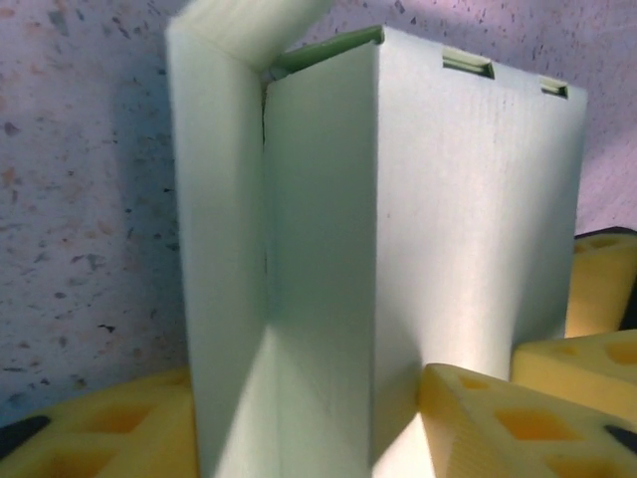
**How far back from the lens is point (293, 180) in metres?**
0.087 meters.

**Kindly provide the distance between point (443, 216) and point (38, 393). Answer in metres.**
0.093 meters.

**How far is point (461, 62) from point (293, 180) in metres?**
0.045 meters.

**depth from camera for point (296, 365)
Answer in metres.**
0.093 meters.

**distance from camera to point (461, 62) in metres?**
0.084 meters.

**How far is point (296, 365) away from point (469, 215) in metres?**
0.055 meters.

**camera to point (38, 393) distance pls
Answer in metres.**
0.078 meters.

